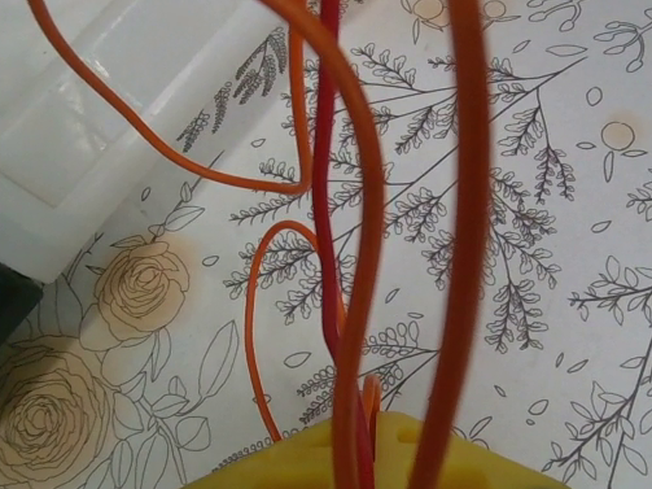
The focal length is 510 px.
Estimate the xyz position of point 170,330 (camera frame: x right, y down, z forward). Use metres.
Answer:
(-0.041, 0.023, 0.137)

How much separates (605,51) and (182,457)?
0.532 ft

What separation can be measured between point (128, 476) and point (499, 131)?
0.134 metres

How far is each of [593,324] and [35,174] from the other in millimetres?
132

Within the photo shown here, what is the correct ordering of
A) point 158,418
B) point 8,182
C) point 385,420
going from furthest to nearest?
point 158,418, point 8,182, point 385,420

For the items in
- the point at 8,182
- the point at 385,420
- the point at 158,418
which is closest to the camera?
the point at 385,420

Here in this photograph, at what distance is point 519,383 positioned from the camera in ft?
0.392

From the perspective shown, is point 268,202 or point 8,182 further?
point 268,202

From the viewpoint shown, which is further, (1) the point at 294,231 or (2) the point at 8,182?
(1) the point at 294,231

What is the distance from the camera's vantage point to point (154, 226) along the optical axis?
0.484ft

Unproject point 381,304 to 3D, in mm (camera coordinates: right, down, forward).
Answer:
(15, 16, 131)

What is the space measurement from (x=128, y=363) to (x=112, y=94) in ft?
0.224

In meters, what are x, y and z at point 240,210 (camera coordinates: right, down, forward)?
(-0.024, -0.009, 0.145)

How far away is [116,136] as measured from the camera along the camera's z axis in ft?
0.374

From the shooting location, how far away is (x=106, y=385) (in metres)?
0.135

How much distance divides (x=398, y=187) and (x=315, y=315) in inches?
1.65

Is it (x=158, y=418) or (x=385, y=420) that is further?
(x=158, y=418)

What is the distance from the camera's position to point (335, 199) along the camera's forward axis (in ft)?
0.465

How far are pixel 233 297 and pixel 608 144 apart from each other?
11.1 cm

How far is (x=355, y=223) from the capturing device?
0.139 metres

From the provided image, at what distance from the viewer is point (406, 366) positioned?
0.125 meters

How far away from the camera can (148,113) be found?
0.116 metres

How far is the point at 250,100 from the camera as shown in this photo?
0.156 m
